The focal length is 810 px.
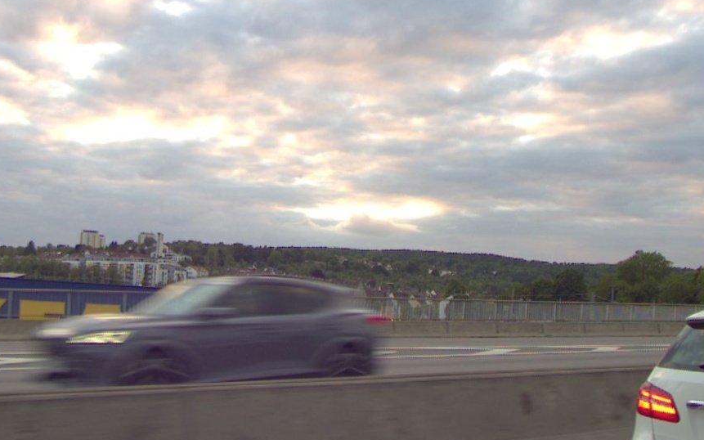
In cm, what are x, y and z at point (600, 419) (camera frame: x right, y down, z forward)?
(149, 117, 505)

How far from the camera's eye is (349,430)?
6760mm

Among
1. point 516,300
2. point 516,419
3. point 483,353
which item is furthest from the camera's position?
point 516,300

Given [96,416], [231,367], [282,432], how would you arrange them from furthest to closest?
[231,367] > [282,432] > [96,416]

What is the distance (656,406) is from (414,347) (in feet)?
20.3

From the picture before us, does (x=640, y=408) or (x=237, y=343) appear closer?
(x=640, y=408)

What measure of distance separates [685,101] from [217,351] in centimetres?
574

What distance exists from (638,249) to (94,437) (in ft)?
12.0

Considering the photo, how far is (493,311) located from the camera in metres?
38.0

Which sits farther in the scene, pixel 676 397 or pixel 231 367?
pixel 231 367

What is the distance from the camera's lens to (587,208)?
5.00 metres

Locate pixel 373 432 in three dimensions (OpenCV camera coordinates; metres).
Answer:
(0.18, 1.77, 6.94)

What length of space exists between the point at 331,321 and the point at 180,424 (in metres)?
4.29

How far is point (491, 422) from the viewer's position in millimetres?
7850

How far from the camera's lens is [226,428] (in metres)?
6.04

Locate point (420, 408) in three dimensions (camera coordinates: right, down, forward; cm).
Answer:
(61, 164, 731)

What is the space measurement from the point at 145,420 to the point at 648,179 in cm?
358

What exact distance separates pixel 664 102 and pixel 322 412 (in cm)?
343

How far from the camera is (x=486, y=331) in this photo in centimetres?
3145

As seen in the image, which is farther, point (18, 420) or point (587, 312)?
point (587, 312)

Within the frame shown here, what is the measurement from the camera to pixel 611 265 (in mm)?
4852

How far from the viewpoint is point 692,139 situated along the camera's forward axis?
4660 mm

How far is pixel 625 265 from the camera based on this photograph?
482 centimetres
